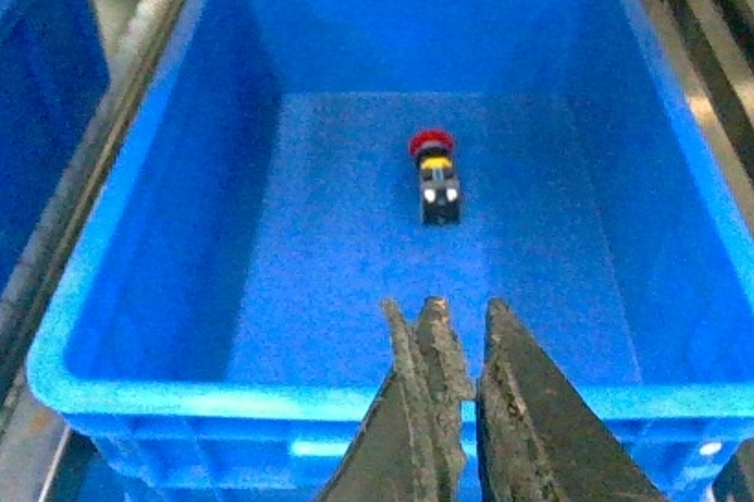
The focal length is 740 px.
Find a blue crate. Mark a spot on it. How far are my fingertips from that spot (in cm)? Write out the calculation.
Where the fingertips would meet: pixel (464, 322), depth ≈ 10.0 cm
Blue crate: pixel (212, 341), depth ≈ 51.1 cm
Forward = object depth - fingertip depth = 51.1 - 10.0 = 41.1 cm
Right of the fingertips ≈ -14.4 cm
Down from the fingertips ≈ 10.6 cm
Total distance = √(forward² + right² + down²) = √(41.1² + (-14.4)² + 10.6²) = 44.8 cm
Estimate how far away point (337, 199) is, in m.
0.632
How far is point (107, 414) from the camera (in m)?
0.301
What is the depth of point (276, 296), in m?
0.549
